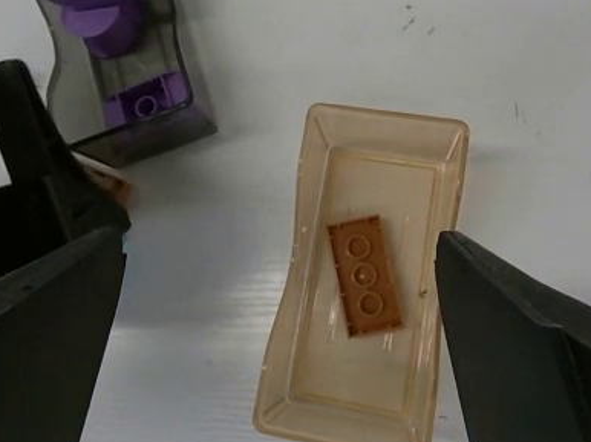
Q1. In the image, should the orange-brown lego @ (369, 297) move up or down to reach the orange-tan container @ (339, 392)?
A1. down

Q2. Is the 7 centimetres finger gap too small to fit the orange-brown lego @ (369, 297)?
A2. no

